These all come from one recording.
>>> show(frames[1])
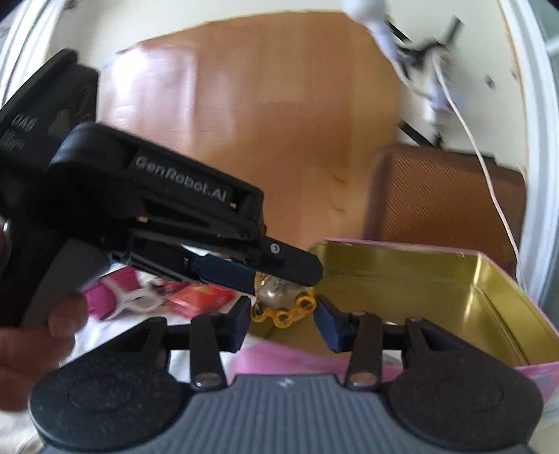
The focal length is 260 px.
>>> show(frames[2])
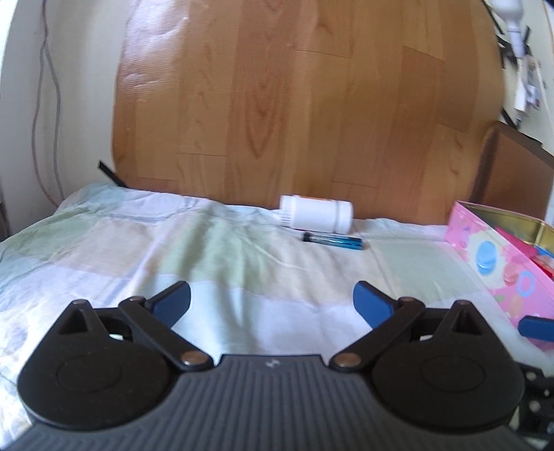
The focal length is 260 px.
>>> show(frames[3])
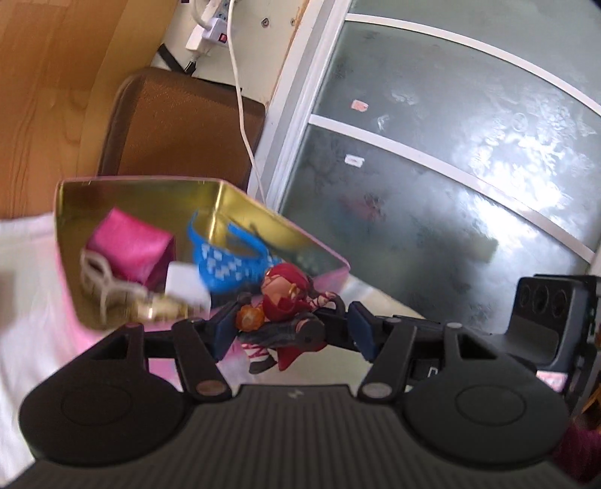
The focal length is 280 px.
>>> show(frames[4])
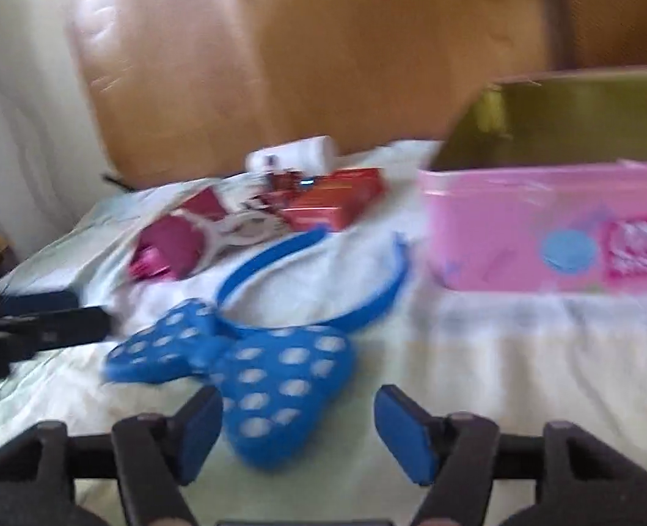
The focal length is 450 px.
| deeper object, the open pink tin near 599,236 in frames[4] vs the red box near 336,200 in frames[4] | The red box. |
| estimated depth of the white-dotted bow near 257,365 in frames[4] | 20.9 cm. |
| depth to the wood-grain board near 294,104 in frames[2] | 36.9 cm. |
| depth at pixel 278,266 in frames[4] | 34.4 cm. |
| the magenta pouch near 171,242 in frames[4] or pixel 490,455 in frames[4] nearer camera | Pixel 490,455 in frames[4]. |
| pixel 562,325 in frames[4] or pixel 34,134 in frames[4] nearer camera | Pixel 562,325 in frames[4]. |
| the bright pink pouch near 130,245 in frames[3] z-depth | 27.5 cm. |
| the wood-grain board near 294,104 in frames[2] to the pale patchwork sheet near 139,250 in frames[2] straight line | 30.4 cm. |
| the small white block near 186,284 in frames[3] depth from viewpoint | 26.4 cm. |
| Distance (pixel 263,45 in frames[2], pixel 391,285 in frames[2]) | 37.9 cm. |
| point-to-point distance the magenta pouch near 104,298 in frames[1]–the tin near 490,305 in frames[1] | 56.7 cm. |
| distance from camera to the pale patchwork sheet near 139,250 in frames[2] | 28.1 cm. |
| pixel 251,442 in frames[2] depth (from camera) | 3.3 cm. |
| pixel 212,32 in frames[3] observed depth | 34.0 cm. |
